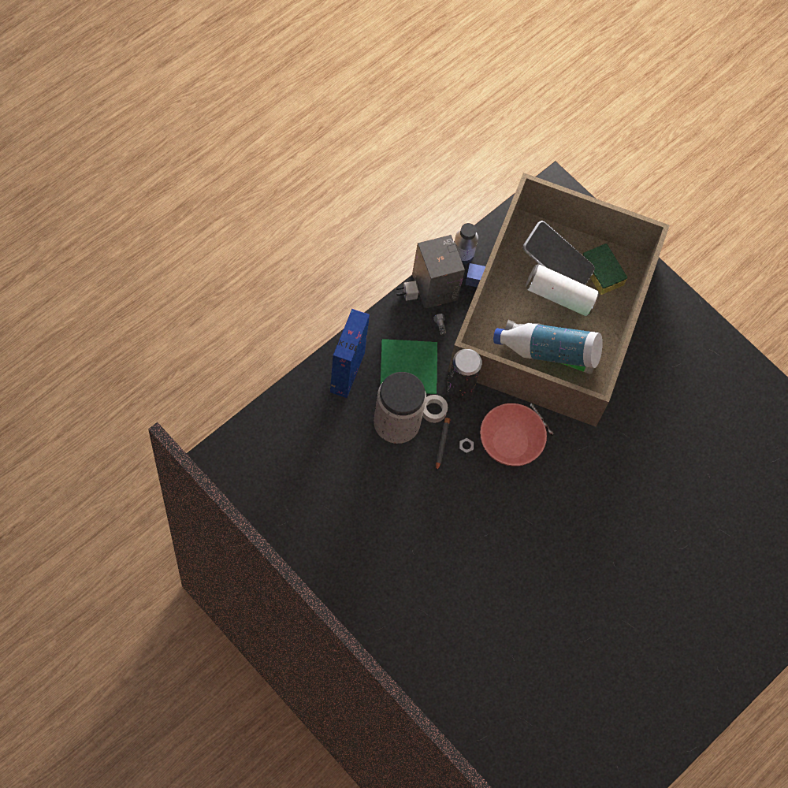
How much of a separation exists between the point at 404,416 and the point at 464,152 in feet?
4.827

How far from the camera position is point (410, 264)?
3.809 meters

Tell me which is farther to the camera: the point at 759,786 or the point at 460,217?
the point at 460,217

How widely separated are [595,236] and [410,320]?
1.377ft

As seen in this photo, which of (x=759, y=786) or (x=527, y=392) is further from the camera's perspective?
(x=759, y=786)

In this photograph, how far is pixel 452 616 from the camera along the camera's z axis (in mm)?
2655

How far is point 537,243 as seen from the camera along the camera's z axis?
285.8 centimetres

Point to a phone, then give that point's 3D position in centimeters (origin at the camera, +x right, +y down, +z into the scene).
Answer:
(557,254), at (31.5, -27.0, 287.5)

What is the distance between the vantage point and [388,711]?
2.491m

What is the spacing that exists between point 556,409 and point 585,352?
0.153 meters

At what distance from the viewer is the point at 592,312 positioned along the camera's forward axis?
2913mm

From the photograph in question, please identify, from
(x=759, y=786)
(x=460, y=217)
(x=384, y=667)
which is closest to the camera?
(x=384, y=667)

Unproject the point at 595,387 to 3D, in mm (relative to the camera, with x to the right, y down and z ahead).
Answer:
(385, -13, 2850)

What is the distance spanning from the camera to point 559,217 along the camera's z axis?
2.965 meters

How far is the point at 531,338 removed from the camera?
9.040 ft

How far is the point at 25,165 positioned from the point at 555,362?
1.733 meters

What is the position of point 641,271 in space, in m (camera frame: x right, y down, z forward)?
(0.492, -0.243, 2.957)

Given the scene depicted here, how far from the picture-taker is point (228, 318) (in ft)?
12.179
